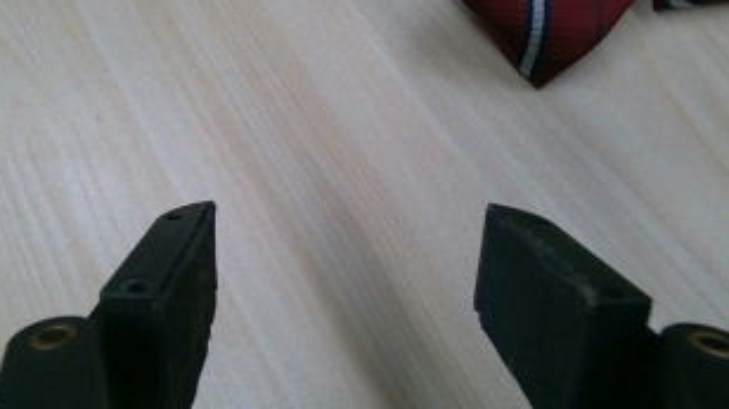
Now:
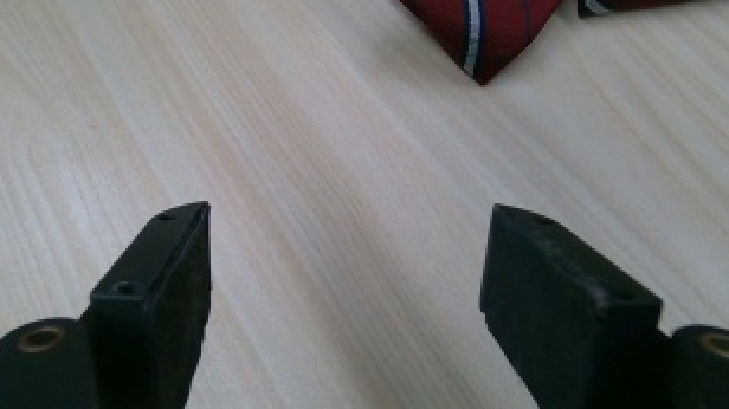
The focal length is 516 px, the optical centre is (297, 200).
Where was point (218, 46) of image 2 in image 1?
[238, 29]
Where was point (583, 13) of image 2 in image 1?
[661, 6]
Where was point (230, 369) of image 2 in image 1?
[248, 396]
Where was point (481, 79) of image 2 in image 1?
[537, 81]
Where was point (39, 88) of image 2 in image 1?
[37, 71]
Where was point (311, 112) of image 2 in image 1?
[342, 111]
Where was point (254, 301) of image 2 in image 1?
[275, 322]
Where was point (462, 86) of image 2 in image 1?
[515, 88]
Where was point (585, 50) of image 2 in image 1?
[658, 50]
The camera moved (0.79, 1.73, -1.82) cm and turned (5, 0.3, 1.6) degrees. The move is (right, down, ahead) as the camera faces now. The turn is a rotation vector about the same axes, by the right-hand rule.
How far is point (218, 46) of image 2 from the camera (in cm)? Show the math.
Same point in image 1: (238, 29)
Lens distortion: small
Corrected for the turn = (238, 29) rotated by (-5, -0.3, -1.6) degrees = (233, 79)
Shift in y = 79 − 46 = 33 px
Pixels from centre = 79 − 200 = -121 px
Depth = (focal length × move down − pixels from centre × move ahead) ÷ shift = (516 × 1.73 − (-121) × (-1.82)) ÷ 33 = (892.68 − 220.22) ÷ 33 = 672.46 ÷ 33 = 20.4 cm
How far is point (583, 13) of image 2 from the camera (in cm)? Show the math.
Same point in image 1: (661, 6)
Lens distortion: small
Corrected for the turn = (661, 6) rotated by (-5, -0.3, -1.6) degrees = (642, 47)
Shift in x = 642 − 583 = 59 px
Pixels from centre = 642 − 297 = 345 px
Depth = (focal length × move right − pixels from centre × move ahead) ÷ shift = (516 × 0.79 − 345 × (-1.82)) ÷ 59 = (407.64 − (-627.9)) ÷ 59 = 1035.54 ÷ 59 = 17.6 cm
